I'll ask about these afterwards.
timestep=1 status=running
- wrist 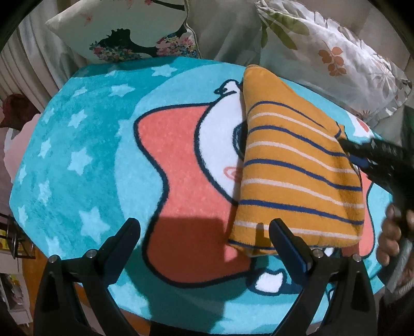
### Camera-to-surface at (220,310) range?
14.4 cm

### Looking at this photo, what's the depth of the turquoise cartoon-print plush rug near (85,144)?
22.0 cm

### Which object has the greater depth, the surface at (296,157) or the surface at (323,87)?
The surface at (323,87)

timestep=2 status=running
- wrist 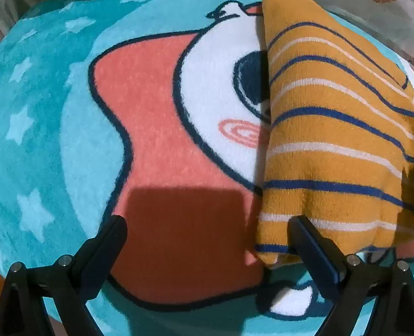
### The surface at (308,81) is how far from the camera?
11.2 cm

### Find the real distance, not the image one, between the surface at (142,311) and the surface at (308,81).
21.0 cm

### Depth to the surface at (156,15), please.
20.0 cm

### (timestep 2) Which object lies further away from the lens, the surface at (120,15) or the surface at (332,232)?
The surface at (120,15)

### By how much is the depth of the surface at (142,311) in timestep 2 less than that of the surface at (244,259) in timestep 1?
4.3 cm

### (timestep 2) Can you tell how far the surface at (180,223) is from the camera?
14.7 cm

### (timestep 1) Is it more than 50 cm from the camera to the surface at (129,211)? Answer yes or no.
No

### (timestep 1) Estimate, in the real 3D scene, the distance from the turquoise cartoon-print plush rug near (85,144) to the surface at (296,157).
32.2 cm

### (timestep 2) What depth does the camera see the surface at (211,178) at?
15.5 cm

